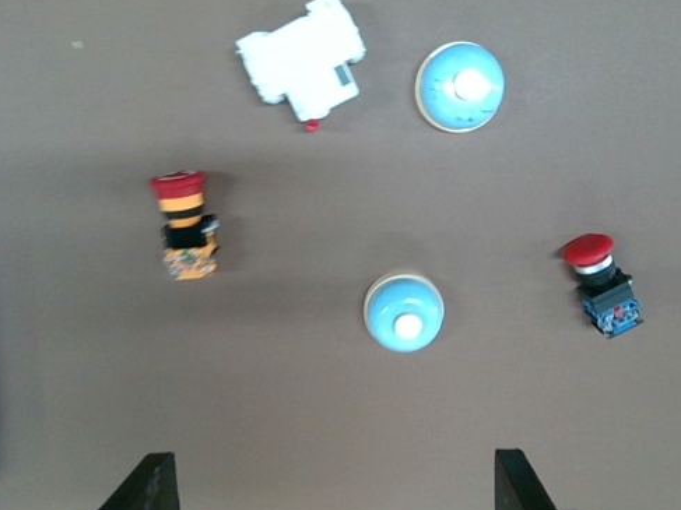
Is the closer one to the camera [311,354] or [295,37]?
[295,37]

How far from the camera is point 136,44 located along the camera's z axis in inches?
15.66

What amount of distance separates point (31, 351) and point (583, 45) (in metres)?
0.499

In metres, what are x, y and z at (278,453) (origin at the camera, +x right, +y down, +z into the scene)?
(-0.054, 0.175, 0.478)

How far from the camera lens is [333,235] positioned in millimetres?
430

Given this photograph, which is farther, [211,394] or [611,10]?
[211,394]

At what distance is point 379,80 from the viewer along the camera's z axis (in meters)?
0.400

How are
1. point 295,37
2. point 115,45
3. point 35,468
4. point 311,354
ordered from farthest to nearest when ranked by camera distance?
1. point 35,468
2. point 311,354
3. point 115,45
4. point 295,37

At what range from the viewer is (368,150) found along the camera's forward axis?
41.3 centimetres

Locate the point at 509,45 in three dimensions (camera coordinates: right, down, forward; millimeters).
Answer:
(124, -154, 392)

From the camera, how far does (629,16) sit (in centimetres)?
38.4

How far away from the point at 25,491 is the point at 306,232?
34.7 centimetres

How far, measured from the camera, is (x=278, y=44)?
36.4cm

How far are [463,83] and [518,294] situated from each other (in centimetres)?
17.8

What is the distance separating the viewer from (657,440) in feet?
1.538

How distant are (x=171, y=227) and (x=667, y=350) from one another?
420 millimetres

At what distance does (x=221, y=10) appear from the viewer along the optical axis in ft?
1.283

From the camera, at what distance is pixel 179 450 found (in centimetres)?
47.9

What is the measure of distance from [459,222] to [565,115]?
0.114 metres

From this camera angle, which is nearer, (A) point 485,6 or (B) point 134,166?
(A) point 485,6

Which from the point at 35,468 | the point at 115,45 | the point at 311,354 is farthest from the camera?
the point at 35,468

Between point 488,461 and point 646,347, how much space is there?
17.1cm

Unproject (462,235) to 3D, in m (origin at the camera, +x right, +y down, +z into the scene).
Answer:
(0.097, -0.016, 0.427)
